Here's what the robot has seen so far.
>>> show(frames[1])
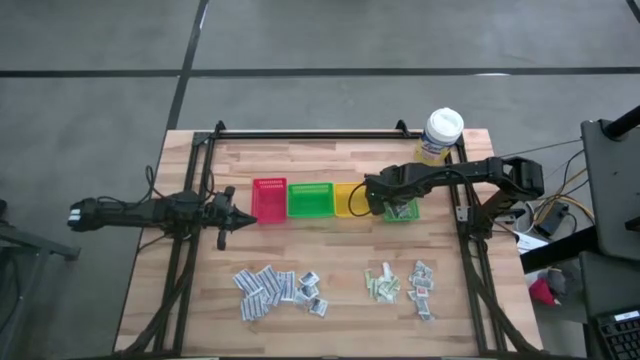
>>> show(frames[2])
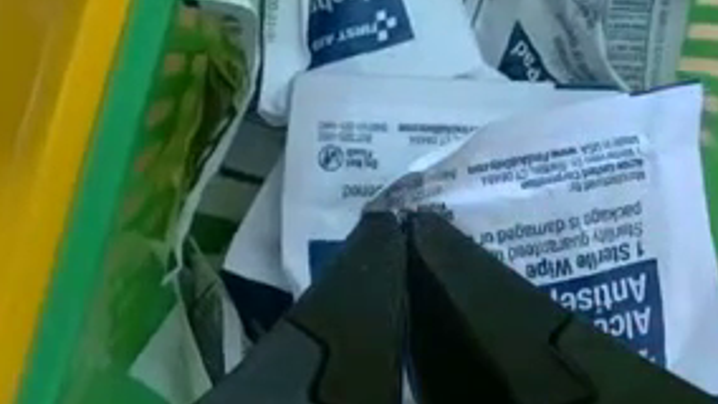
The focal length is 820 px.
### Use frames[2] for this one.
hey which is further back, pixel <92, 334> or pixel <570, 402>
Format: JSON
{"result": "pixel <92, 334>"}

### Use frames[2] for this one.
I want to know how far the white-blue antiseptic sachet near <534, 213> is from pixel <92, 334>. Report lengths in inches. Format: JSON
{"result_in": 2.5}

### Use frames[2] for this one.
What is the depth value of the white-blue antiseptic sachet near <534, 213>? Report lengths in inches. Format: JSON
{"result_in": 4.5}

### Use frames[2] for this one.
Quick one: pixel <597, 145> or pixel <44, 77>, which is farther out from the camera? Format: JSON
{"result": "pixel <44, 77>"}

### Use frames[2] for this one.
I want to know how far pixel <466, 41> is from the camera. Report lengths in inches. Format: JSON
{"result_in": 5.0}

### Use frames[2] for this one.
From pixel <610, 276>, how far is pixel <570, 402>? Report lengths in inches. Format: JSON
{"result_in": 2.2}

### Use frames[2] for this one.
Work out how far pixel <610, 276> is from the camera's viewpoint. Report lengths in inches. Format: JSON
{"result_in": 4.5}

